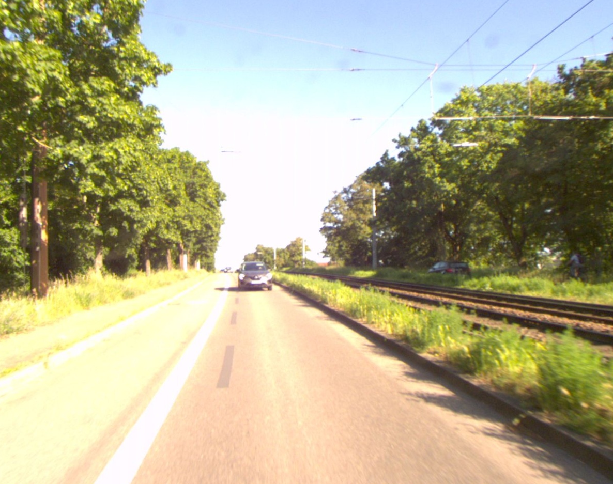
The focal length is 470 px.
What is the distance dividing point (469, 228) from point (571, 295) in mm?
38223

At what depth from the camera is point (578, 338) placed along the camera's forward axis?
9407 millimetres

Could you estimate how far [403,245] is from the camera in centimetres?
7101

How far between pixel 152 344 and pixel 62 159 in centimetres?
420

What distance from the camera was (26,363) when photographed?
7196 mm

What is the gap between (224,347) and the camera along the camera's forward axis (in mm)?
9032

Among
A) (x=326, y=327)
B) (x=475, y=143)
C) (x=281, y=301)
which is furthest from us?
(x=475, y=143)

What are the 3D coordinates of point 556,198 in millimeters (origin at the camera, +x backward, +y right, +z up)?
(-28101, 13629, 2351)

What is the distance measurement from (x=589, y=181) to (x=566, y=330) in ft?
56.4

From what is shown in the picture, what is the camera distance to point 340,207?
68.2 meters

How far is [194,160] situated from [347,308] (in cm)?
3485

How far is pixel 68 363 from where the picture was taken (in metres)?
7.58

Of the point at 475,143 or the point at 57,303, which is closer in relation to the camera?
the point at 57,303

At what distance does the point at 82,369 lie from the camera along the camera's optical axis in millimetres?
7325

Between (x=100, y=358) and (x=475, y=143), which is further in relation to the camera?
(x=475, y=143)

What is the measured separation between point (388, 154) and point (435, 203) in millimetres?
10091

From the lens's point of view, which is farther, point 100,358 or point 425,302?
point 425,302

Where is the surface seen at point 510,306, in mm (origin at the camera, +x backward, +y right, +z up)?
(-14645, 5916, -1936)

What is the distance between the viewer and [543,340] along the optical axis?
9.58 m

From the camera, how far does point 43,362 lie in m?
7.24

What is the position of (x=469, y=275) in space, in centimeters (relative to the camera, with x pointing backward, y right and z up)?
(-2418, 783, -169)

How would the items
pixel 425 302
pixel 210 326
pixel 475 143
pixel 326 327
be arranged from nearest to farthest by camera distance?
pixel 326 327 < pixel 210 326 < pixel 425 302 < pixel 475 143

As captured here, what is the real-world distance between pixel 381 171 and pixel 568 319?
37660mm
